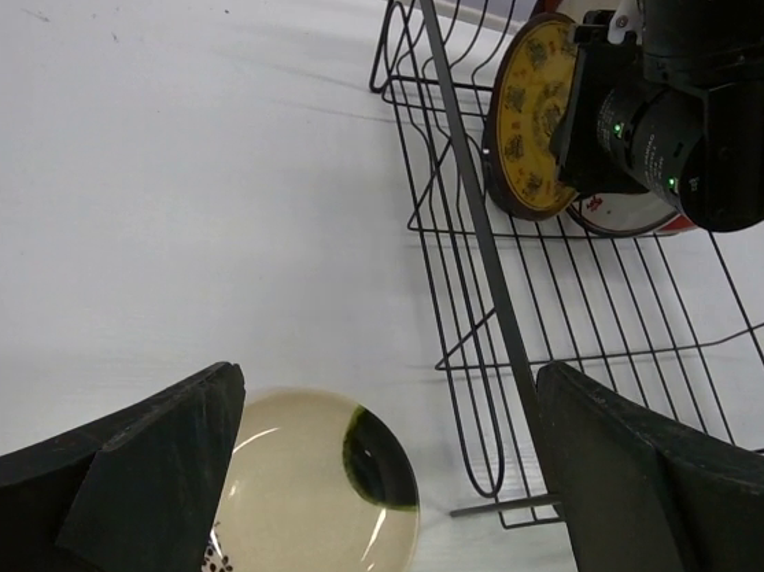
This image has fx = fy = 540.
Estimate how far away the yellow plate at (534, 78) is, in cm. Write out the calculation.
Actual size ≈ 15.6 cm
Edges: (530, 19), (530, 218)
Size in pixels = 218 − 19 = 199 px
Distance = focal length × actual size ÷ size in pixels = 540 × 15.6 ÷ 199 = 42.3 cm
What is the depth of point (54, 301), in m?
0.339
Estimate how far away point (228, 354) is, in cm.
36.3
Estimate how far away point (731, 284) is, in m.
0.543
